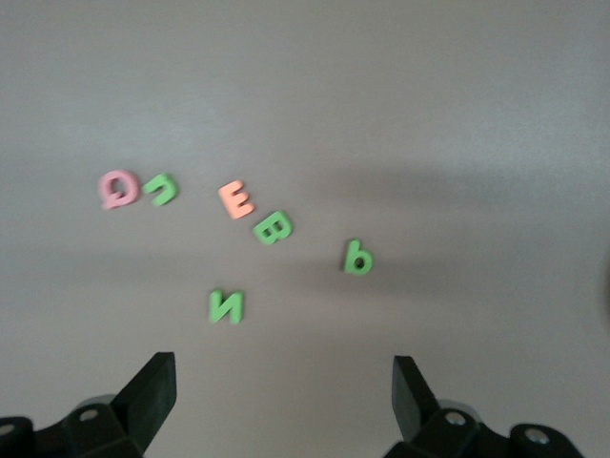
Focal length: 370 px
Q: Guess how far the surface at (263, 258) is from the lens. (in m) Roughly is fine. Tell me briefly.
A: Depth: 0.36 m.
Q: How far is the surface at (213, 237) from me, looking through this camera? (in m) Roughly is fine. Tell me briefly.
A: Its depth is about 0.35 m.
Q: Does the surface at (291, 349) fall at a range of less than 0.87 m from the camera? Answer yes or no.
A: Yes
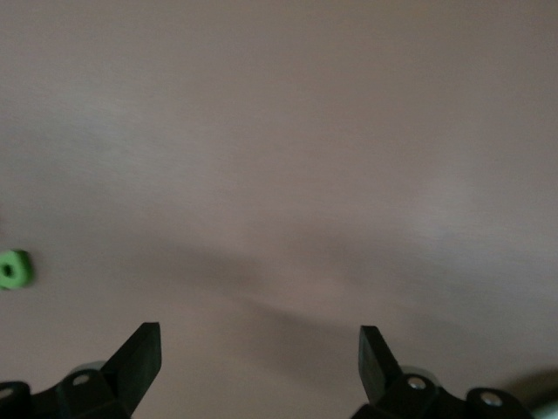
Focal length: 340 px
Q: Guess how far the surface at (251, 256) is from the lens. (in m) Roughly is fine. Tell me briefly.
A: Depth: 0.24 m.
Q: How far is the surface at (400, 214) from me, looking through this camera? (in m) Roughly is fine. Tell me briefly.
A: Its depth is about 0.24 m.
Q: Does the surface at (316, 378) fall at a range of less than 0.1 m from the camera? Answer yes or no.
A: No
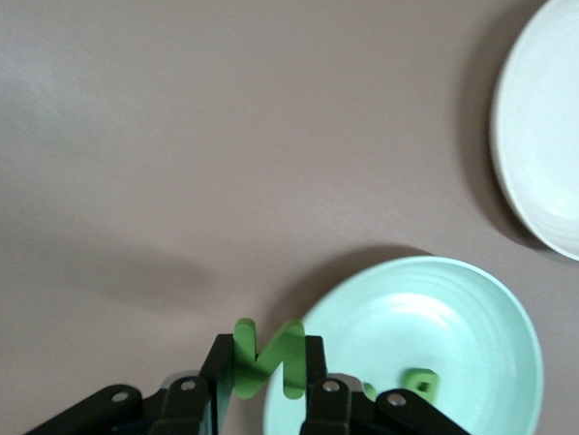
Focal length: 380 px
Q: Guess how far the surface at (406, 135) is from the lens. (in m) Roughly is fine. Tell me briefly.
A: Depth: 0.26 m.
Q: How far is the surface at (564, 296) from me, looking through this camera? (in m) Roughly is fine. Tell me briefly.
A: Its depth is about 0.30 m.
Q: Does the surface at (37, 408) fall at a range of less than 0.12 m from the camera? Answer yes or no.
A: No
